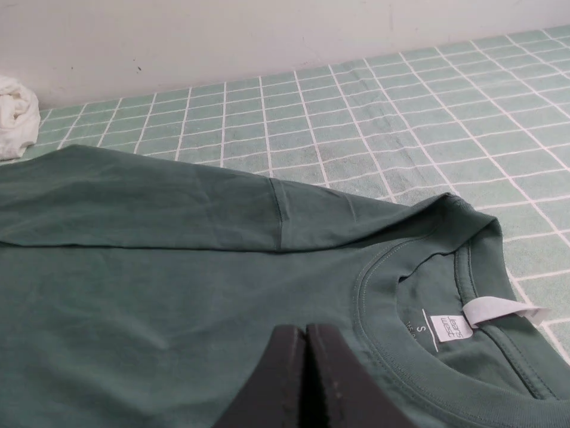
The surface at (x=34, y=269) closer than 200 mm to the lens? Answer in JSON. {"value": false}
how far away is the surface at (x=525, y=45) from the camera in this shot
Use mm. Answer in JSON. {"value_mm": 747}
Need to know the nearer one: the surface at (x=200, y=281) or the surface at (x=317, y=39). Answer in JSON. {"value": "surface at (x=200, y=281)"}
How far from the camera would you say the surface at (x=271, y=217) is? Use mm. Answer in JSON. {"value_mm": 433}
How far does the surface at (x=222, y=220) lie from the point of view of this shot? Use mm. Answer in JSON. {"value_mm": 447}
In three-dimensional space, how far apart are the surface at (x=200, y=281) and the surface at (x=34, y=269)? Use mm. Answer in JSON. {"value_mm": 142}
